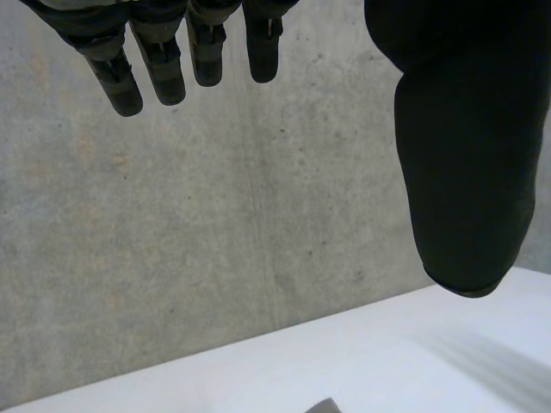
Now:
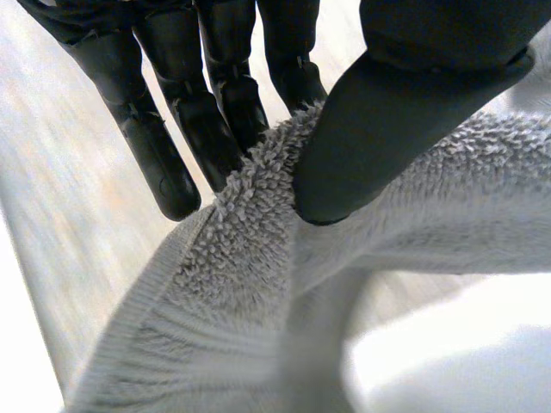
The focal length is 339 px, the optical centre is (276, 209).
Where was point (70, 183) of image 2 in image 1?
out of view
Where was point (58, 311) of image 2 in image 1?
out of view
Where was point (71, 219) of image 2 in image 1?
out of view
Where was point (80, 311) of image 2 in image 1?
out of view
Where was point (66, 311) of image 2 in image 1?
out of view
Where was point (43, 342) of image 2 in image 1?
out of view
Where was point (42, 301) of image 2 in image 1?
out of view
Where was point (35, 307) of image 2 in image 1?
out of view
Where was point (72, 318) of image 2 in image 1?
out of view
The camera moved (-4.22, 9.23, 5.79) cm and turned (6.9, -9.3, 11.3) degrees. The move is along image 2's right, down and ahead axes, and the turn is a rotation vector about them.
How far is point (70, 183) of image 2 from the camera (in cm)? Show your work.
In image 1: out of view, so can't triangulate
Depth ≈ 58.3 cm
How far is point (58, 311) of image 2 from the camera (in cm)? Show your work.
In image 1: out of view, so can't triangulate
Depth ≈ 56.2 cm
